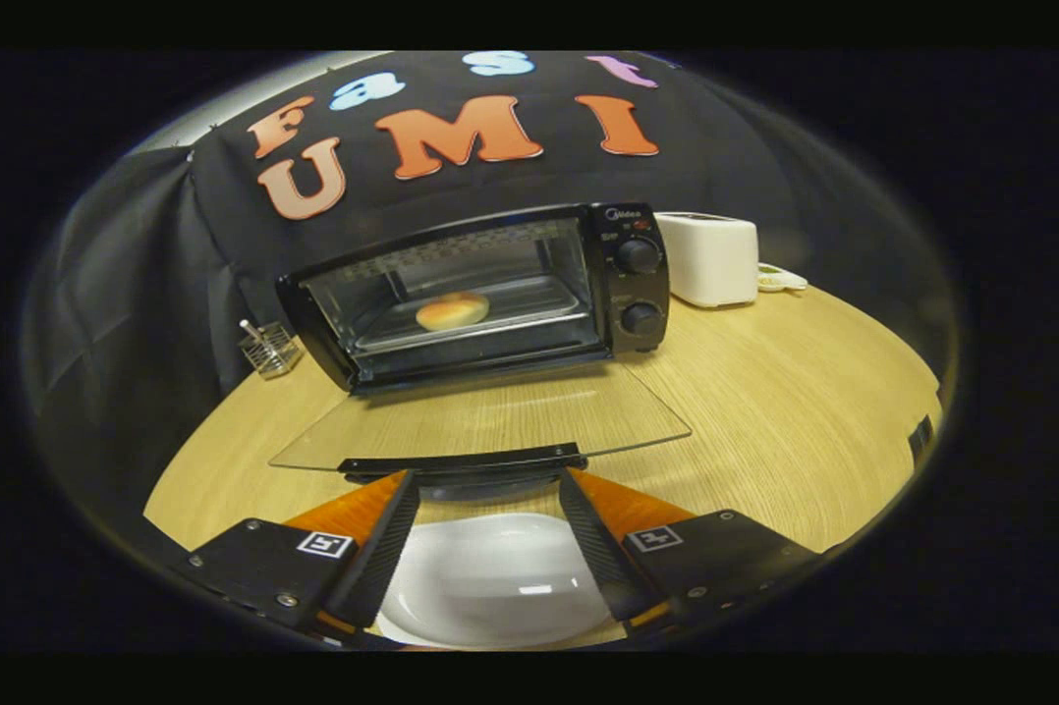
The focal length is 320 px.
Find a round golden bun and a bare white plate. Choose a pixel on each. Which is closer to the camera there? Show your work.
Round golden bun: pixel (452, 310), depth ≈ 31.8 cm
Bare white plate: pixel (492, 582), depth ≈ 14.8 cm
Depths: 14.8 < 31.8
Closer to the camera: bare white plate
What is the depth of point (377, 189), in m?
0.721
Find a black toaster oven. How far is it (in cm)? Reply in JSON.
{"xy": [630, 283], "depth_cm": 24.3}
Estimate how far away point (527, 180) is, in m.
0.687
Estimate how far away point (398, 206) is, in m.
0.760
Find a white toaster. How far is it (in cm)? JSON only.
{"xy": [713, 258], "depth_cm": 29.8}
